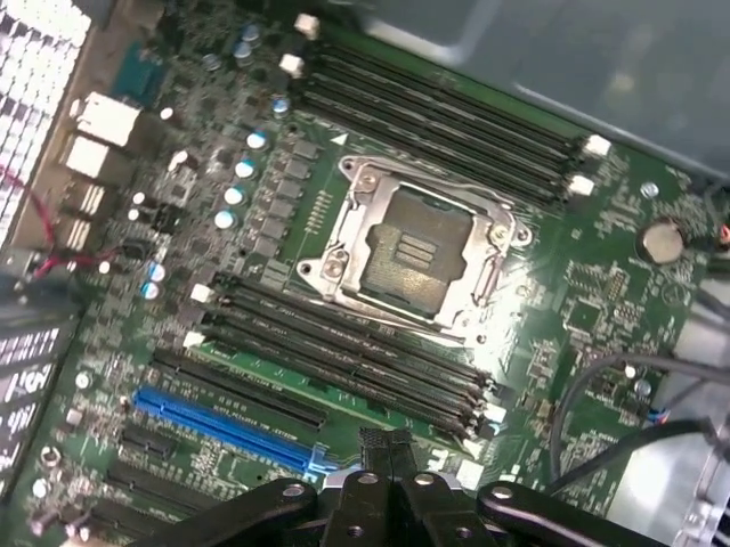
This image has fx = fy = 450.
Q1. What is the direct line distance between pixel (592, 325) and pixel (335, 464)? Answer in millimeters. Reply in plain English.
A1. Between pixel (592, 325) and pixel (335, 464), the distance is 147 mm.

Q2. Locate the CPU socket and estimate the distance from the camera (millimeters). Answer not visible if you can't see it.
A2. (416, 250), 222 mm

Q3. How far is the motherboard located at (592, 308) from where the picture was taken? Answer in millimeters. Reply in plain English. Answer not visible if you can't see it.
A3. From the lens, the motherboard located at (592, 308) is about 227 mm away.

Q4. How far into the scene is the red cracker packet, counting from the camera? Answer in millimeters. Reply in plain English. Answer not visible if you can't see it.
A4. not visible

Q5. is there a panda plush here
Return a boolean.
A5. false

